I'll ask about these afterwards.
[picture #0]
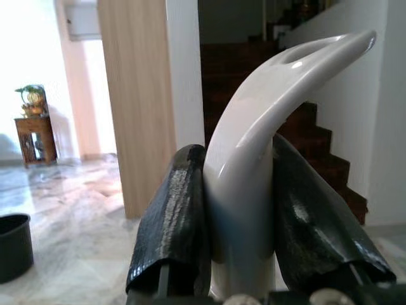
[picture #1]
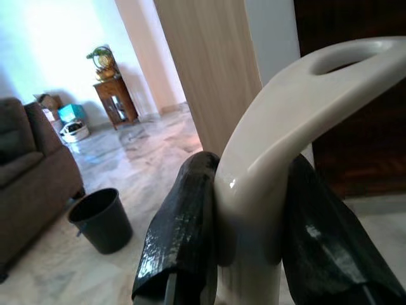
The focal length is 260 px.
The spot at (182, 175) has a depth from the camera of 7 cm.
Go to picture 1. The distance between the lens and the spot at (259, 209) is 6 cm.
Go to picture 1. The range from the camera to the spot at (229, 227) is 7 cm.
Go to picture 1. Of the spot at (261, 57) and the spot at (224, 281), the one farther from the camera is the spot at (261, 57).
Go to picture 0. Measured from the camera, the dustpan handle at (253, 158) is 6 cm away.
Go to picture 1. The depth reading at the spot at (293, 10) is 78 cm.
